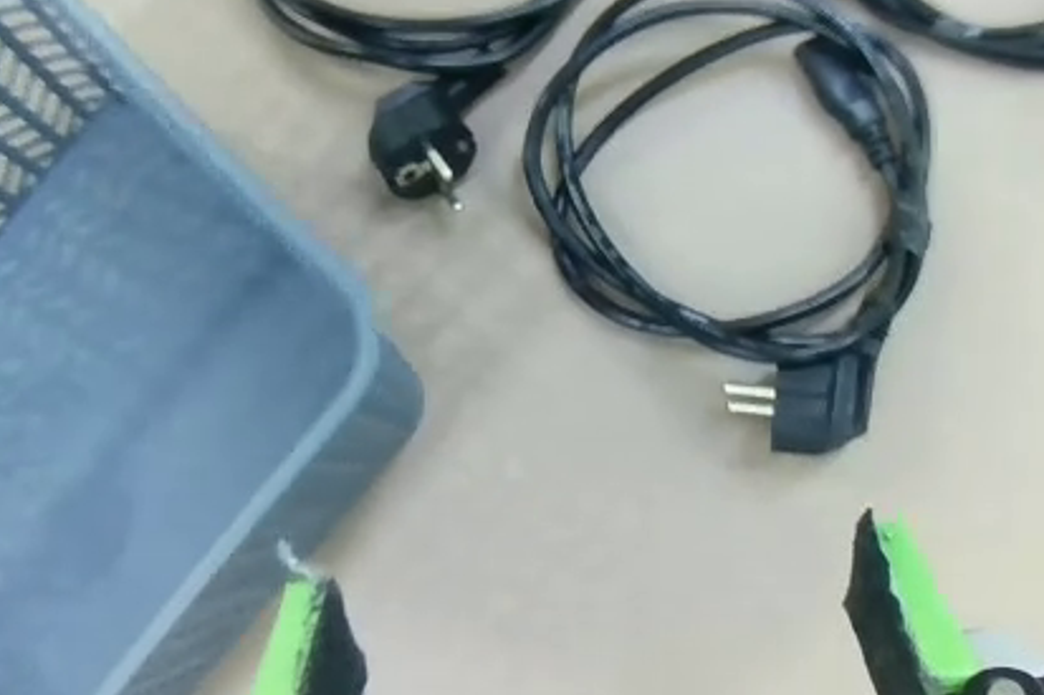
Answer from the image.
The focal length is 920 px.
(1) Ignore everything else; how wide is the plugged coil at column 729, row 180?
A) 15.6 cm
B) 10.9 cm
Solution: A)
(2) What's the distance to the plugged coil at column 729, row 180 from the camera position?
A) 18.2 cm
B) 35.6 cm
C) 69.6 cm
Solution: B)
